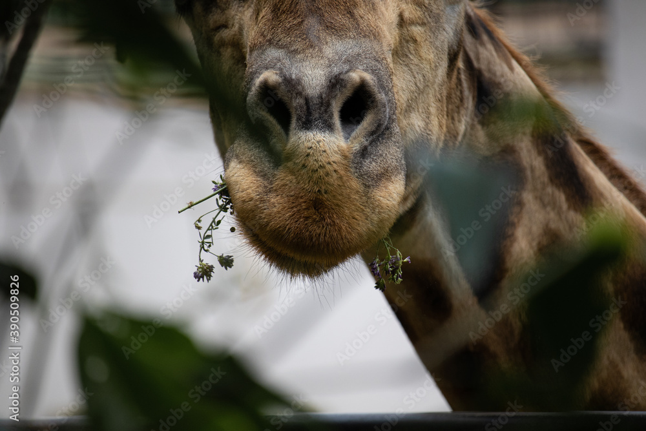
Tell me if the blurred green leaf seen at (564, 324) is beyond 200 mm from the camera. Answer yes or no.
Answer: Yes
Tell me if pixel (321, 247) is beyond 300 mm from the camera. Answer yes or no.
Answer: Yes
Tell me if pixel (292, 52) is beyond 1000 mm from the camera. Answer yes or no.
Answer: No
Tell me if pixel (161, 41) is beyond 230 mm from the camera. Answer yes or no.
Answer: Yes
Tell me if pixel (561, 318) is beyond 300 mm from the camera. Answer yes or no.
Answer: Yes
